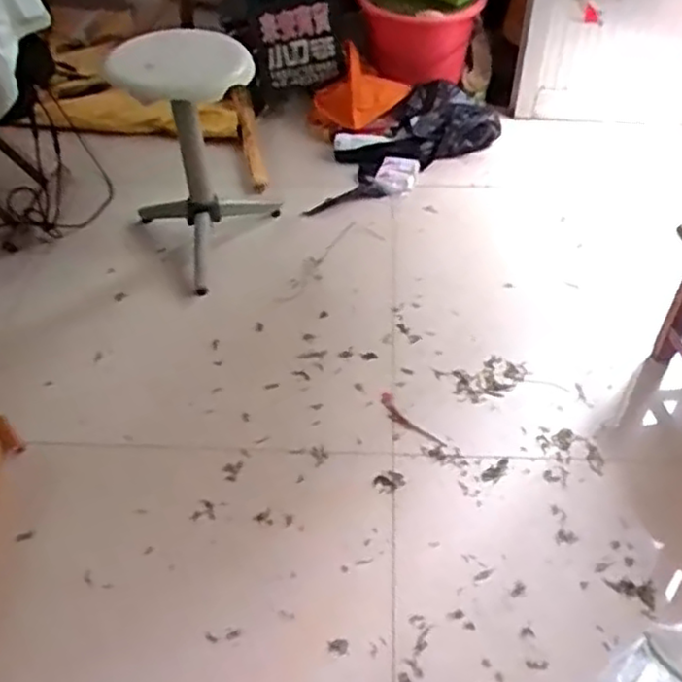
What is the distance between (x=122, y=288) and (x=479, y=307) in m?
0.78

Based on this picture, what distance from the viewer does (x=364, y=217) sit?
5.546ft

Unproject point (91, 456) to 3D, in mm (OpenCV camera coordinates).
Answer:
(-429, 198, 1221)

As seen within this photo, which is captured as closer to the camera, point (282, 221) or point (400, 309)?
point (400, 309)

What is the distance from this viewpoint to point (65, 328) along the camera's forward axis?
137.7 cm

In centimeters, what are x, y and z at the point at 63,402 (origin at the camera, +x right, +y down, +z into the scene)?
(-54.4, 12.1, 139.1)

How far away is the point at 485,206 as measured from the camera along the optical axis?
171.0cm

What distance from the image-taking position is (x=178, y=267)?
1.55m

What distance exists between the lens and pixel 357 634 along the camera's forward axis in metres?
1.04

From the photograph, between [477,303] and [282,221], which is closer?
[477,303]

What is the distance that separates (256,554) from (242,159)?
118.1 cm

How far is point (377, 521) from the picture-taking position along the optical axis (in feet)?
3.78

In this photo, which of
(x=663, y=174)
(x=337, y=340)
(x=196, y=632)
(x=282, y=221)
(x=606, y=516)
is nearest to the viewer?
(x=196, y=632)

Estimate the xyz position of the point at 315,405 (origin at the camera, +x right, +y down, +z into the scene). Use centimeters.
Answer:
(-4.8, 12.0, 131.7)

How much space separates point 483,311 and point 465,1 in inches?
36.15

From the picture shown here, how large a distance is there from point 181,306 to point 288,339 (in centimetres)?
25.4

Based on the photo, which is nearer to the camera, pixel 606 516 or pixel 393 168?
pixel 606 516

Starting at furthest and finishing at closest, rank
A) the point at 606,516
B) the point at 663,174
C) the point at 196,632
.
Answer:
1. the point at 663,174
2. the point at 606,516
3. the point at 196,632

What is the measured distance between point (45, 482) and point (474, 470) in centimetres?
72.9

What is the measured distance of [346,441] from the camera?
4.144 ft

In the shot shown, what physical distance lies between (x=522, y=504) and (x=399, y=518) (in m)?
0.21

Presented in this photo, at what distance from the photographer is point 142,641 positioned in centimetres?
104.4

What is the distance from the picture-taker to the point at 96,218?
1.70m
